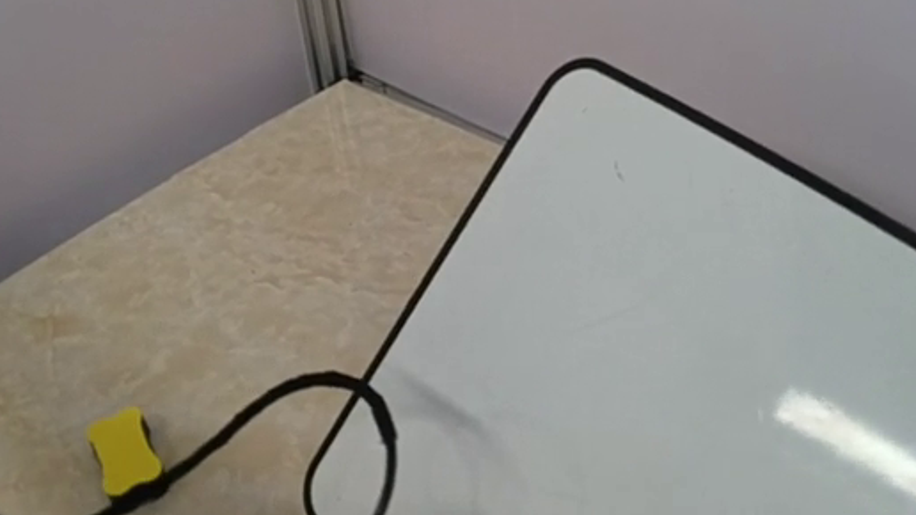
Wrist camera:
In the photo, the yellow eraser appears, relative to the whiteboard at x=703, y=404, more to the left.
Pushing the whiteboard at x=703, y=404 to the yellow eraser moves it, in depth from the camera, farther
